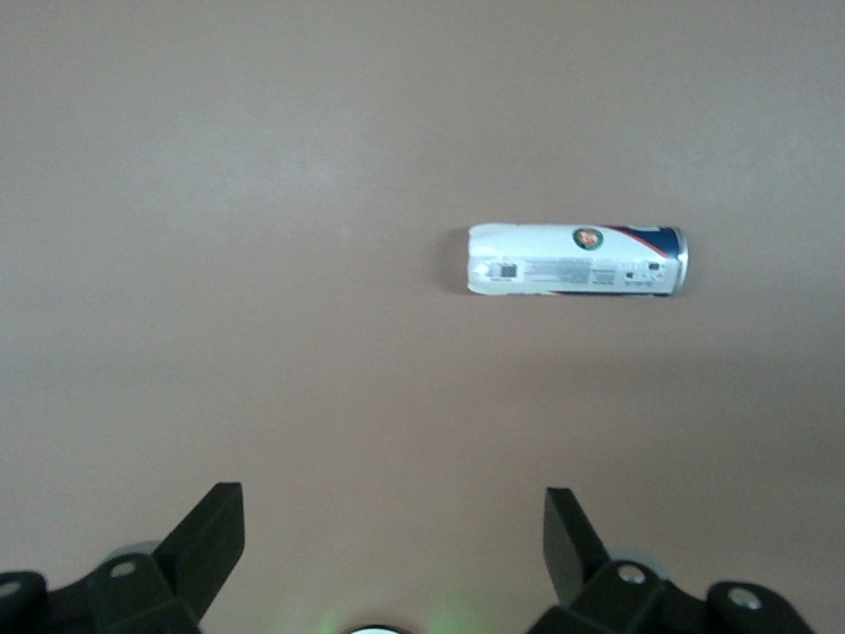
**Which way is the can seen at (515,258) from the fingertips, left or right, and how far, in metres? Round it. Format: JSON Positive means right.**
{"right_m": 0.10}

